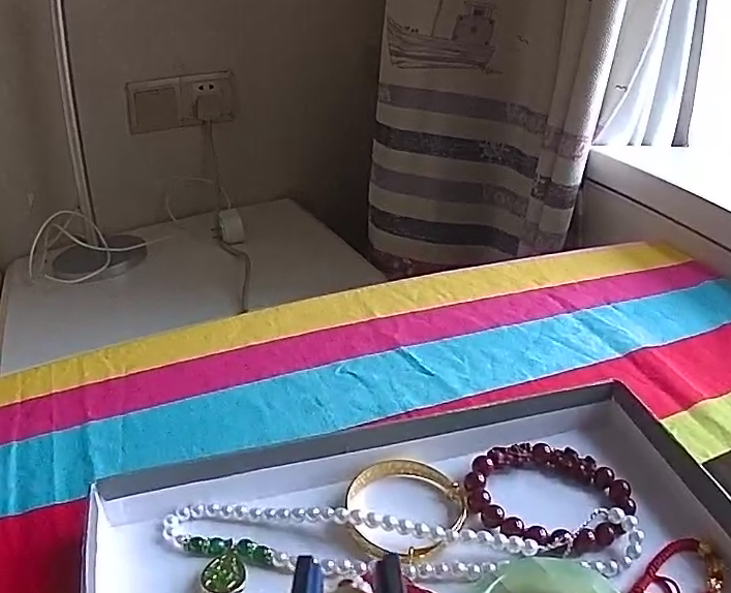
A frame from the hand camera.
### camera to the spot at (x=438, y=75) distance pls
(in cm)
Close to 82.1 cm.

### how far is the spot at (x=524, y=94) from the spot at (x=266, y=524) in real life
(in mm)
That's roughly 678 mm.

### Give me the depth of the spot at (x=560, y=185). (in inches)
Close to 26.5 in.

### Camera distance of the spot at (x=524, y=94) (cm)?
It's roughly 79.0 cm from the lens.

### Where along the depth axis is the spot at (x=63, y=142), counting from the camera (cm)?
Estimated at 92.0 cm.

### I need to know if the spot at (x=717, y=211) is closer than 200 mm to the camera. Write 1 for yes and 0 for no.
0

